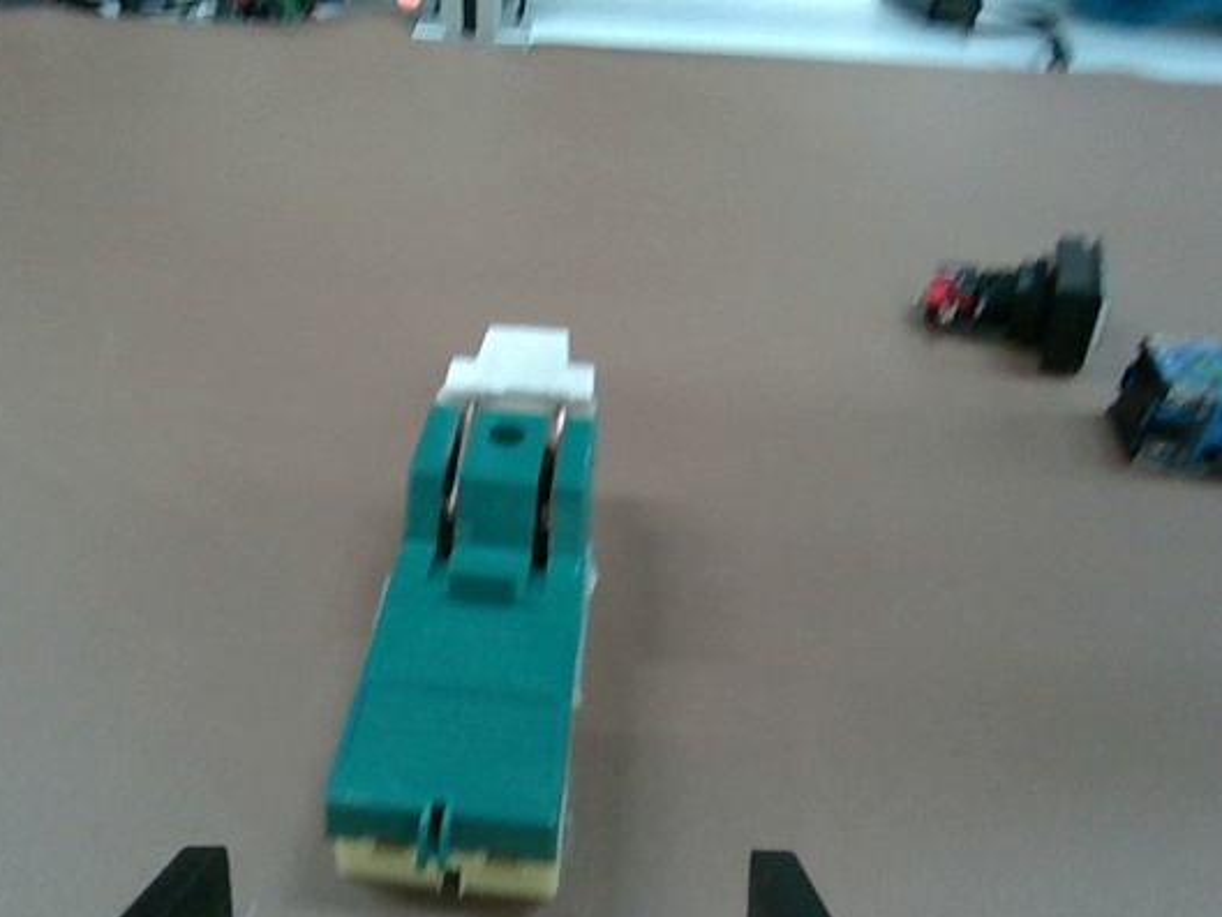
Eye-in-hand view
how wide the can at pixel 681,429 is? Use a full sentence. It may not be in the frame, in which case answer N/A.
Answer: N/A
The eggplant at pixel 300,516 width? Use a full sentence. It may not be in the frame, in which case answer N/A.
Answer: N/A
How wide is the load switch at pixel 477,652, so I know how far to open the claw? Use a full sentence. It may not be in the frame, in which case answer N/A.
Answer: The estimated width of the load switch at pixel 477,652 is 44 mm.
